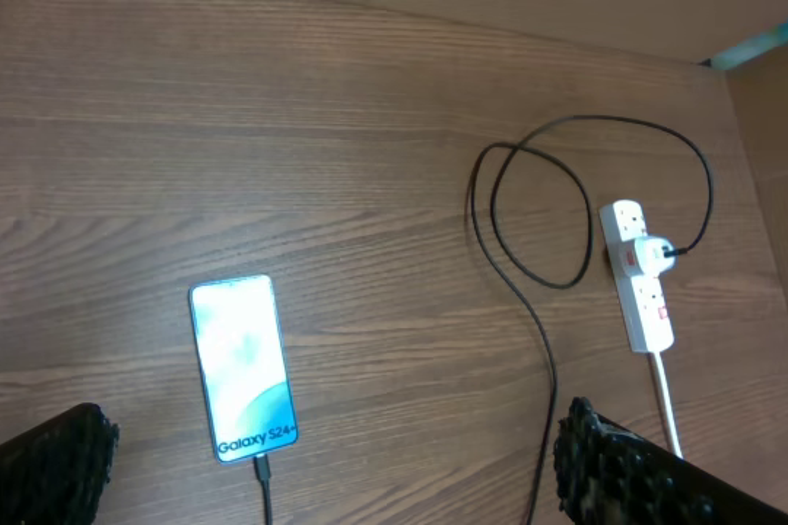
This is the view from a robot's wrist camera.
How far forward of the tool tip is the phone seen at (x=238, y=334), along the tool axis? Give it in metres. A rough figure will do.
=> 0.29 m
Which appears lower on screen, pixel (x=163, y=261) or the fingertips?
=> the fingertips
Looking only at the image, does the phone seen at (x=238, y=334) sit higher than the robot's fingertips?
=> yes
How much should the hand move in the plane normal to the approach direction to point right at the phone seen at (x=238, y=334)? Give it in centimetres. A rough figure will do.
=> left 9 cm and down 18 cm
